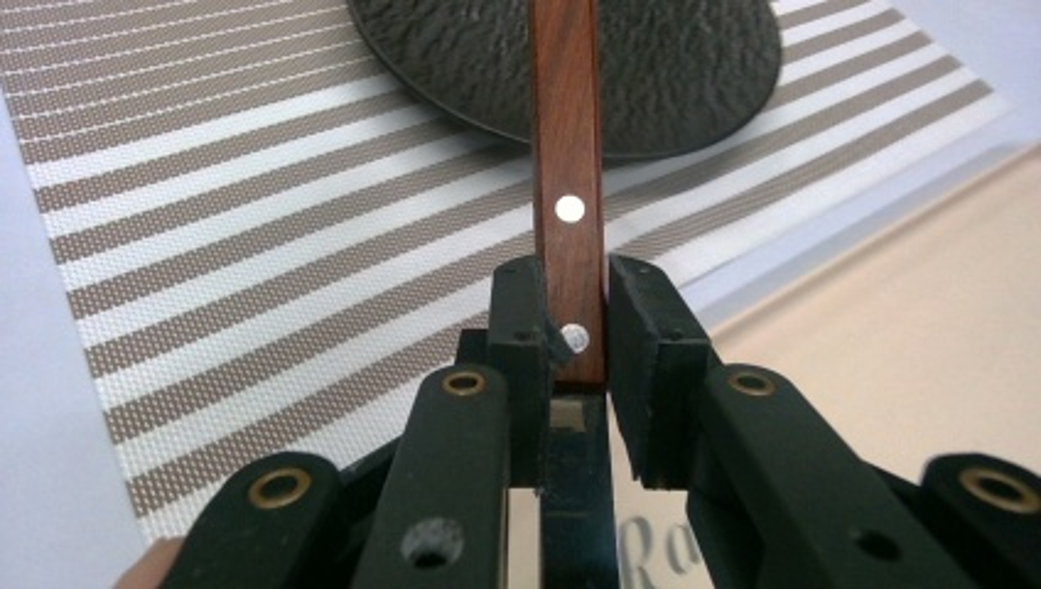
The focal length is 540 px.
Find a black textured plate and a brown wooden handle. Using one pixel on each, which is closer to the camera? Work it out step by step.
Black textured plate: pixel (688, 50), depth: about 26.1 cm
Brown wooden handle: pixel (558, 138), depth: about 10.6 cm
Comparison: 10.6 < 26.1
Closer: brown wooden handle
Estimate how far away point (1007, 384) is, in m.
0.208
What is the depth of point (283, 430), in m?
0.161
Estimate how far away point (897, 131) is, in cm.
27.7
